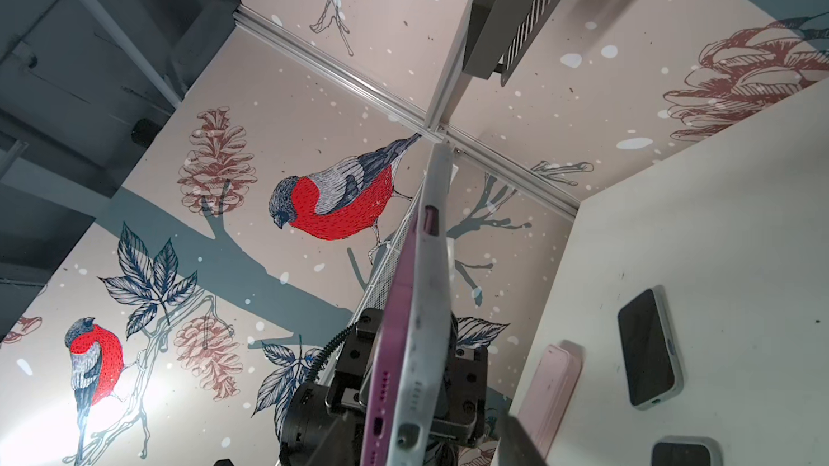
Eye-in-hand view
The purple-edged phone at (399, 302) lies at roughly 0.102 metres from the camera.
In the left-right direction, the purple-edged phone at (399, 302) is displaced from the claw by 0.007 metres left.
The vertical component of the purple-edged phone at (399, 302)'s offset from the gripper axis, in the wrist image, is 0.024 metres up.
